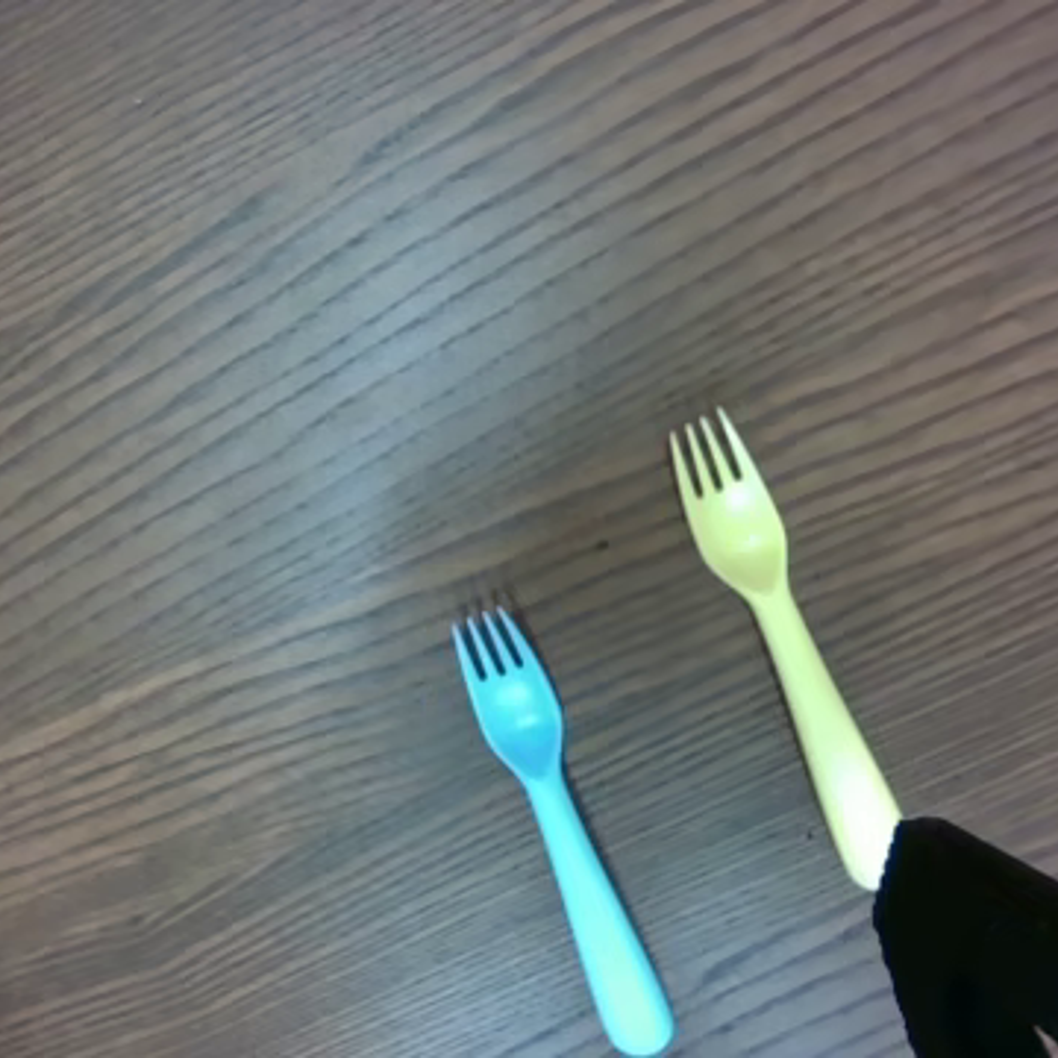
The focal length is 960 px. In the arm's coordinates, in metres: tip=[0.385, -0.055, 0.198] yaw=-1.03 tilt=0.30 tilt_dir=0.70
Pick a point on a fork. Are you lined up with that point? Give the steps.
Fork: pixel (509, 686)
Going straight down, the gripper lands at: (448, 551)
Offset right in the picture ≈ 0.020 m
Offset up in the picture ≈ -0.041 m
Picture right, in the arm's axes = (cos(yaw), sin(yaw)) = (cos(-1.03), sin(-1.03)) = (0.515, -0.857)
Picture up, in the arm's axes = (-sin(yaw), cos(yaw)) = (0.857, 0.515)
Move = offset right × picture right + offset up × picture up = 0.020 × (0.515, -0.857) + (-0.041) × (0.857, 0.515) = (-0.025, -0.038) m
Target = tip + move = (0.385, -0.055) + (-0.025, -0.038) = (0.360, -0.093) m
Distance to move = √((-0.025)² + (-0.038)²) = 0.045 m
Lined up (within 0.02 m)? 0.045 ≥ 0.02, so no
